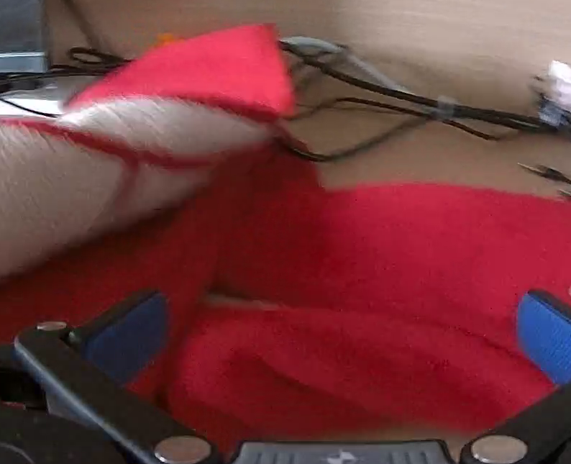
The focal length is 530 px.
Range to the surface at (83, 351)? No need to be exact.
0.09 m from the camera.

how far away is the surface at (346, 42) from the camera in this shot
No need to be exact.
I'd estimate 0.44 m.

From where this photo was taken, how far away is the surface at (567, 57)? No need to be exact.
0.40 m, roughly.

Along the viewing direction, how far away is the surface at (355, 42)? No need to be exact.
0.44 m from the camera.

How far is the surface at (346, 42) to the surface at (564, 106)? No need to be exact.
Around 0.19 m.

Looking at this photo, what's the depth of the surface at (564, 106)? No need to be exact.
0.40 m from the camera.

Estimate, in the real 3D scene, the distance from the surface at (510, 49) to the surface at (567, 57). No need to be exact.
That's roughly 0.05 m.

